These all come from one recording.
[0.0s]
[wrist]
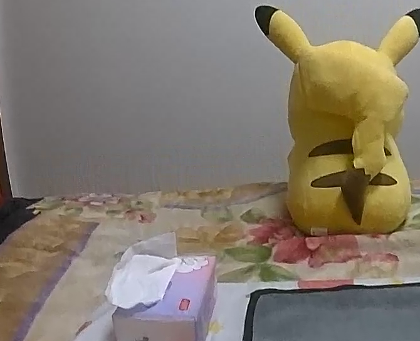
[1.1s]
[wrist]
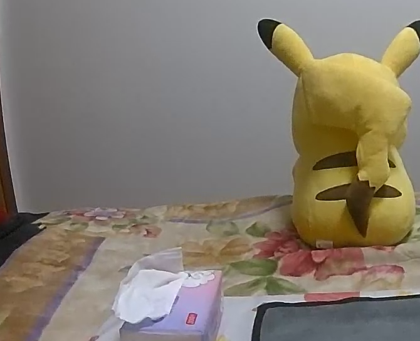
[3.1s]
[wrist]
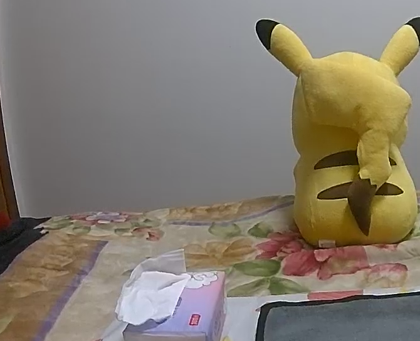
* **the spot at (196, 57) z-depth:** 177.7 cm
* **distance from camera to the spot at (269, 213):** 101.2 cm
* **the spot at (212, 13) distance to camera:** 173.8 cm
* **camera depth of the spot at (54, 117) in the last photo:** 188.8 cm
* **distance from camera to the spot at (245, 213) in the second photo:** 103.6 cm
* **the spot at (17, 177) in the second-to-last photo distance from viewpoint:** 196.6 cm
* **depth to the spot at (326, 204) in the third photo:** 78.8 cm
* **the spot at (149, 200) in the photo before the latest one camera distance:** 190.6 cm
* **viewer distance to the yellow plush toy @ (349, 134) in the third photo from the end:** 78.6 cm
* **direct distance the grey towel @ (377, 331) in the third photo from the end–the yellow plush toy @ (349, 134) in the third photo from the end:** 41.6 cm
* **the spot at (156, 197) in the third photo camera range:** 189.9 cm
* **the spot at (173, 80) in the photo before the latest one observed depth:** 180.1 cm
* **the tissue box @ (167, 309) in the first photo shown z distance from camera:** 45.3 cm
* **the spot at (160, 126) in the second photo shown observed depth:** 184.3 cm
